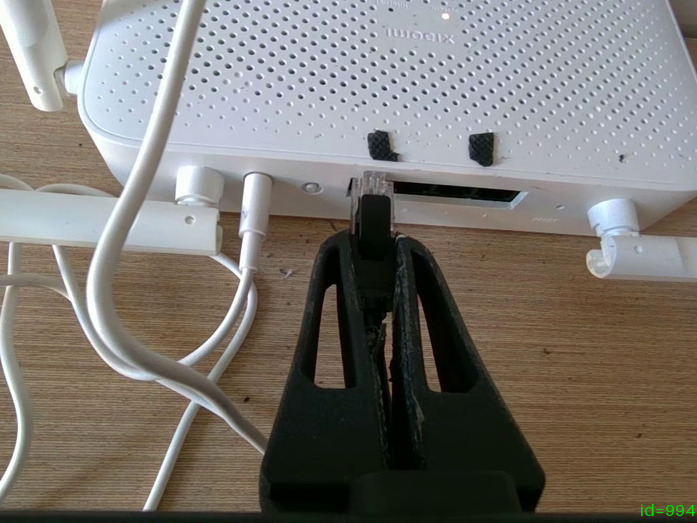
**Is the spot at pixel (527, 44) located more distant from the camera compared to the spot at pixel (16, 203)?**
Yes

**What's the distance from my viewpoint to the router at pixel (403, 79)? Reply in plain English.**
Close to 14.5 centimetres.

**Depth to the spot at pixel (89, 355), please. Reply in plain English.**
I'd say 13.5 centimetres.

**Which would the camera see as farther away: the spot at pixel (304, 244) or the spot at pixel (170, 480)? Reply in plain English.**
Looks like the spot at pixel (304, 244).

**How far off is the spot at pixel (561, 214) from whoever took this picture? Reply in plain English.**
Somewhere near 15.9 centimetres.

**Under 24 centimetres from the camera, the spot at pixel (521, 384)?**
Yes

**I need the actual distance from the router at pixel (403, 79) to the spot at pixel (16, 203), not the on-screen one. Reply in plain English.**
Estimated: 11.7 centimetres.

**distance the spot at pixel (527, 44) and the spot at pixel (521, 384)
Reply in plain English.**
About 11.1 centimetres, straight-line.

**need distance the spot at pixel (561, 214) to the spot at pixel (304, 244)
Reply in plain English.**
I get 8.7 centimetres.

